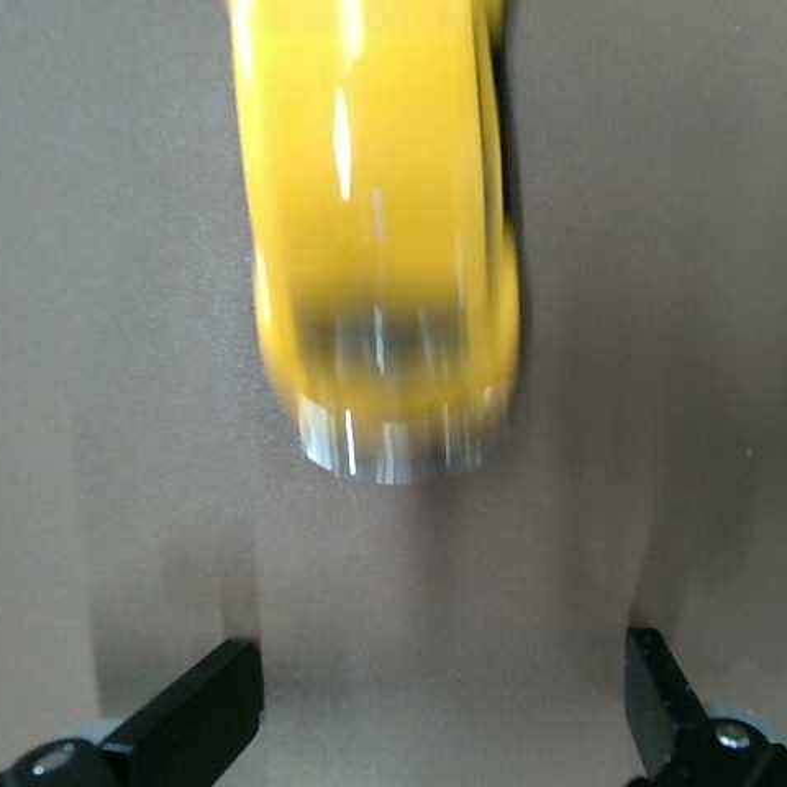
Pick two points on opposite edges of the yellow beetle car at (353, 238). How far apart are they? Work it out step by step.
Actual span: about 4.7 cm
Opposite edges: (255, 245), (510, 229)
Apparent span = sqrt((510 - 255)^2 + (245 - 229)^2) = 256 px
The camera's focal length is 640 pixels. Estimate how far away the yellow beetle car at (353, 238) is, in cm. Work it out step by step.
Distance from the camera = focal length * actual span / apparent span = 640 * 4.7 / 256 = 11.8 cm
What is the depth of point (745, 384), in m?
0.132
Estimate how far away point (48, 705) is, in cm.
13.4
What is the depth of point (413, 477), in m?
0.131
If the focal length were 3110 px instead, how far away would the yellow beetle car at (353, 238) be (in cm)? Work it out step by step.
Distance from the camera = focal length * actual span / apparent span = 3110 * 4.7 / 256 = 57.1 cm
